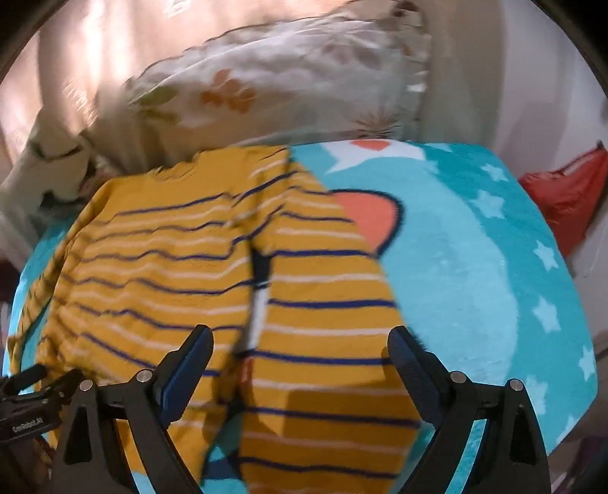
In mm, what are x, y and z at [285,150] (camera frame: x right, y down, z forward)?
(-19, -145, 283)

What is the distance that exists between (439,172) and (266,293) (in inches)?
10.94

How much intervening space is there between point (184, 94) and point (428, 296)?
38.9 centimetres

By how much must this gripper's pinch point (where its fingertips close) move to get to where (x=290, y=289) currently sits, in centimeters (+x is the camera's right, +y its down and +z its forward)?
(-0.8, -1.5, 4.8)

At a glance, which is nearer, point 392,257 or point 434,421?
point 434,421

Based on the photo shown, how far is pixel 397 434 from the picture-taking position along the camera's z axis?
11.2cm

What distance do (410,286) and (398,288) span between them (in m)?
0.01

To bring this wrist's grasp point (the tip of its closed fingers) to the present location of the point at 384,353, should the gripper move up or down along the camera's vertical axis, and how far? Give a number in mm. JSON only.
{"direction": "down", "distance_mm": 26}

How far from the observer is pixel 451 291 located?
0.568ft

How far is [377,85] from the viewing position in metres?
0.25

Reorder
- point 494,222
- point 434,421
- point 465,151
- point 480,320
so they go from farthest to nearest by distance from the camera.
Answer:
1. point 465,151
2. point 494,222
3. point 480,320
4. point 434,421

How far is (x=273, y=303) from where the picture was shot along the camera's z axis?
17.4 cm

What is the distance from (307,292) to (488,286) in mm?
172

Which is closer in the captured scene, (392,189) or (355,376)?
(355,376)

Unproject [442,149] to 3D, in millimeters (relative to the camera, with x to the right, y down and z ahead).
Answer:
(240, -190, 309)

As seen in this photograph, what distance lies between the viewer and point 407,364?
88 mm

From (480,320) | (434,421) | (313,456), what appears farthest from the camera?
(480,320)

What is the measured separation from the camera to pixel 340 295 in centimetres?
16.9

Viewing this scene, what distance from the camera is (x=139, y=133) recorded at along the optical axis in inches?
12.39

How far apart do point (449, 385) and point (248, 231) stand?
0.20 meters

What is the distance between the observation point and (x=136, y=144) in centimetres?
33.5

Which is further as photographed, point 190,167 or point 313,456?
point 190,167

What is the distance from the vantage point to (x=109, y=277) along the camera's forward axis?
218 millimetres

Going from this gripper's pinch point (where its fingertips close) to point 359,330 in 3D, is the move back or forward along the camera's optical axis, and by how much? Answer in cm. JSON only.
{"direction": "forward", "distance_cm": 2.4}

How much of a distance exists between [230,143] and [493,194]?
0.40 meters

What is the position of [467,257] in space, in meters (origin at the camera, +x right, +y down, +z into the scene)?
(0.166, -0.003, 0.189)

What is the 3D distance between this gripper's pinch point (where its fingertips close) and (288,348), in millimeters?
37
